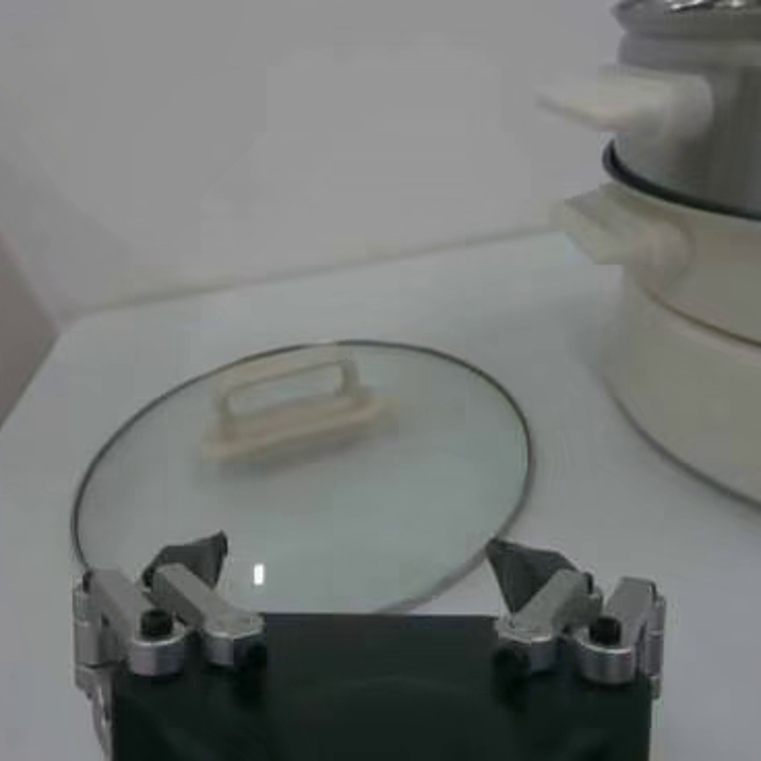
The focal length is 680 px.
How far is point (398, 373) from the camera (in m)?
0.493
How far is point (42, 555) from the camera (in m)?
0.392
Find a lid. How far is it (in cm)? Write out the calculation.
Pixel: (344, 453)
Edge pixels: (85, 476), (530, 476)
Span in the image = 530 - 85 = 445 px
True span ≈ 28.0 cm
Distance = focal length * true span / span in the image = 680 * 28.0 / 445 = 42.8 cm
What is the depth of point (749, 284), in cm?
28.0
